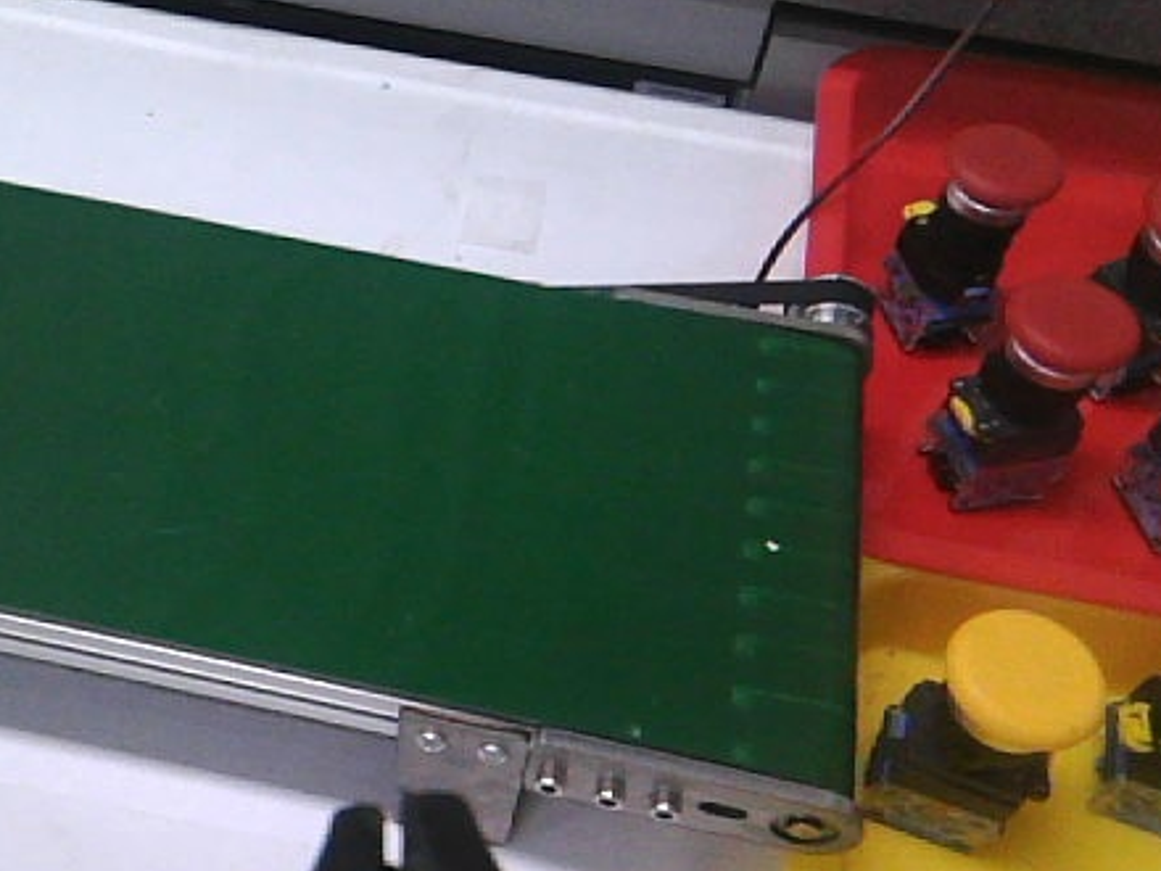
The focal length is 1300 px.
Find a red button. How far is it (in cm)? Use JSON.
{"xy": [1006, 167], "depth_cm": 42.2}
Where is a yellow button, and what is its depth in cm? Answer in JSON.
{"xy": [1027, 690], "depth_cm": 31.5}
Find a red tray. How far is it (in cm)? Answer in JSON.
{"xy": [1075, 545], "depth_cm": 43.1}
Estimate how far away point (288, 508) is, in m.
0.350
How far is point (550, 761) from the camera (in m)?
0.316
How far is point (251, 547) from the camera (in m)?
0.342
